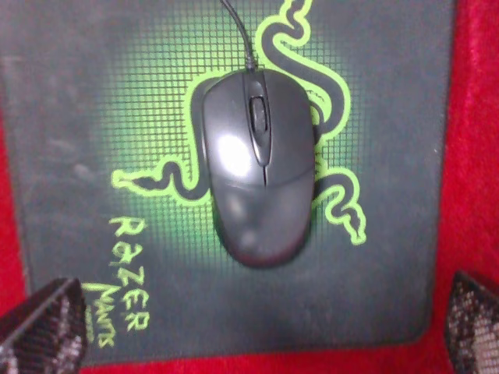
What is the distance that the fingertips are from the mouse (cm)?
13.4 centimetres

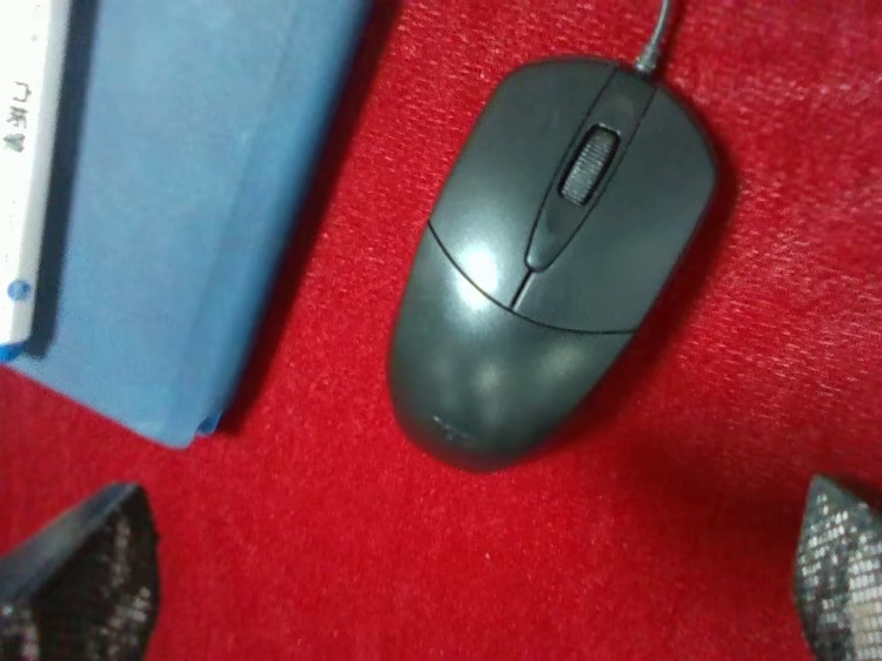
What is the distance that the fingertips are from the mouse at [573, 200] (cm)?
9.5 centimetres

